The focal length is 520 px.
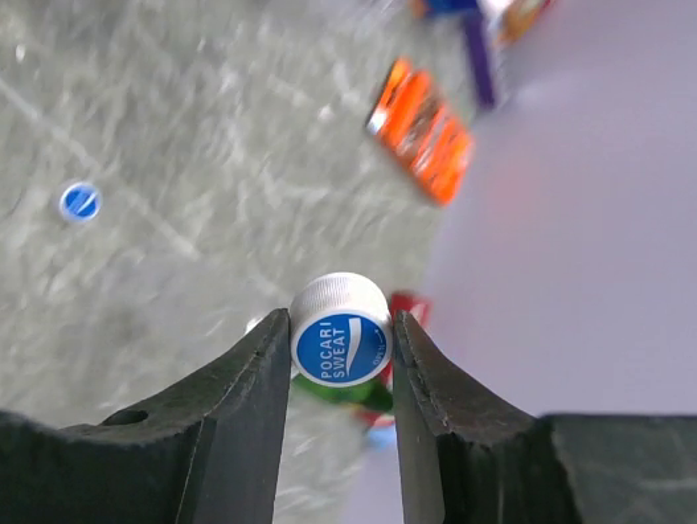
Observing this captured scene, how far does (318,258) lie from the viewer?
0.62 m

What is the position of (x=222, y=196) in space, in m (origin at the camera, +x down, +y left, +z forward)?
(-0.063, 0.121, 0.504)

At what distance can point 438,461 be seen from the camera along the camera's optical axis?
6.0 cm

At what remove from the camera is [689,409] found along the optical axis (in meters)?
0.55

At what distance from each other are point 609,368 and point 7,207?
2.064 feet

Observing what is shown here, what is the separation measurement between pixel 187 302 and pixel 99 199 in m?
0.13

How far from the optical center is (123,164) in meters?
0.43

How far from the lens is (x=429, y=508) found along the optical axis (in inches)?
2.72

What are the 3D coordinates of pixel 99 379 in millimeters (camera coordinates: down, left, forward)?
(102, 217, 456)

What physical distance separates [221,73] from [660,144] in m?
0.53

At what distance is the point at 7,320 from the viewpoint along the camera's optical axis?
1.290 feet

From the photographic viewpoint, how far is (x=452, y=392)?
86mm

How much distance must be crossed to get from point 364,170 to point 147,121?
0.905 ft

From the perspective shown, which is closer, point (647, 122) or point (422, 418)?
point (422, 418)

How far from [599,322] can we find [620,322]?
2.4 centimetres

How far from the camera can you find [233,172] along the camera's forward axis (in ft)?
1.66

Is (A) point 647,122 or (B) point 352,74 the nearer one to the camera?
(B) point 352,74

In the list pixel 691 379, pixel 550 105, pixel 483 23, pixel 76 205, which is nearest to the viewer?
pixel 76 205

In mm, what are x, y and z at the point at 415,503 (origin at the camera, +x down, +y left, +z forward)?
(41, -12, 88)

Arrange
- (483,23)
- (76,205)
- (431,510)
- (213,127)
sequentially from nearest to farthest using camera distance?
(431,510), (76,205), (213,127), (483,23)

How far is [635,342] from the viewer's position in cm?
60.2

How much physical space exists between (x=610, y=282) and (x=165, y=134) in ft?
1.75

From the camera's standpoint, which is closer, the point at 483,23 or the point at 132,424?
the point at 132,424
